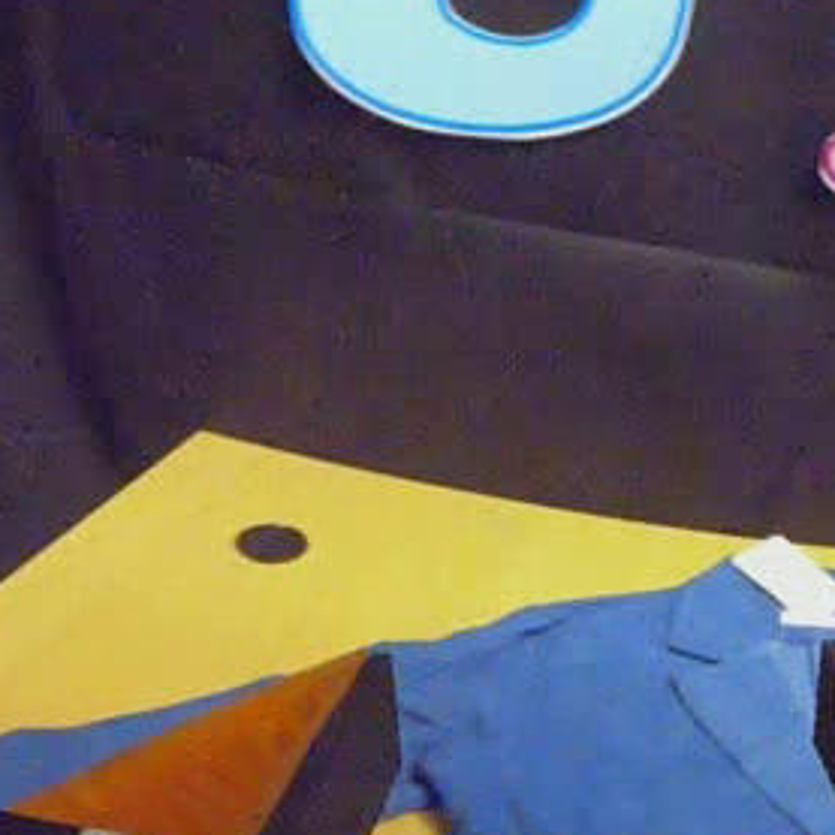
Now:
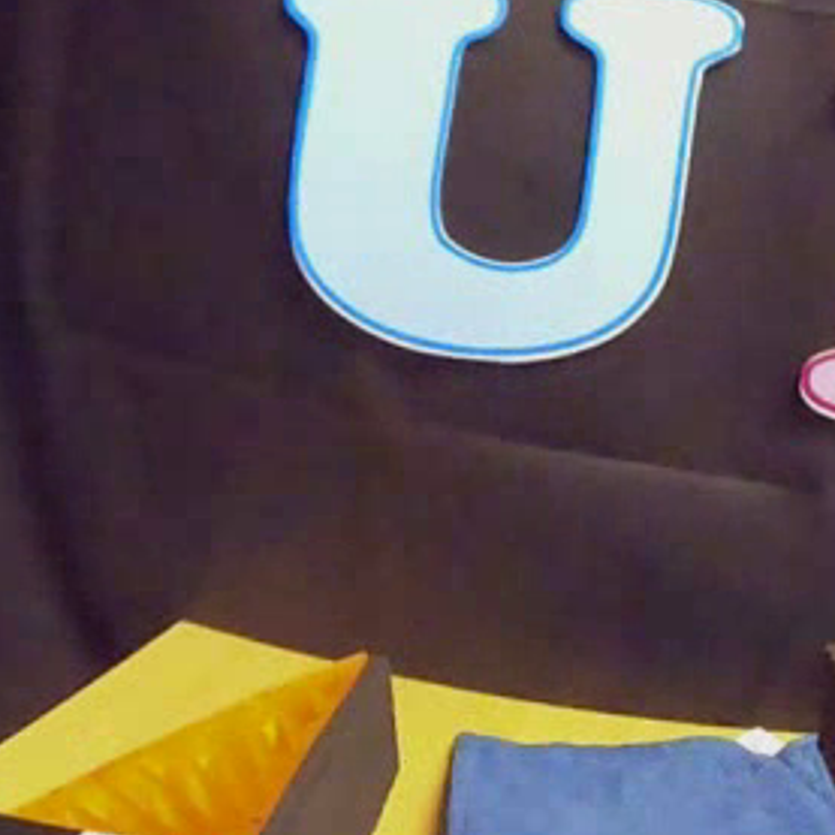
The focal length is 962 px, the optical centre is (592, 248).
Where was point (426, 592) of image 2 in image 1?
[441, 388]
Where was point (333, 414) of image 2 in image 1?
[343, 205]
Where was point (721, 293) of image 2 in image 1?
[740, 72]
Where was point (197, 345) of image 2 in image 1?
[205, 142]
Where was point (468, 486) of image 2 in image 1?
[480, 275]
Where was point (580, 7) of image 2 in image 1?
out of view
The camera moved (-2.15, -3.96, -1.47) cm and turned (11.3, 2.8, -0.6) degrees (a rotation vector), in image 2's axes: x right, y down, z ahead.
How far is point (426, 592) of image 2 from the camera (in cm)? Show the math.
In image 1: (441, 388)
Lens distortion: too large to triangulate
Depth ≈ 63.8 cm
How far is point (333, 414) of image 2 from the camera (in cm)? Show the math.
In image 1: (343, 205)
Lens distortion: too large to triangulate
Depth ≈ 62.9 cm
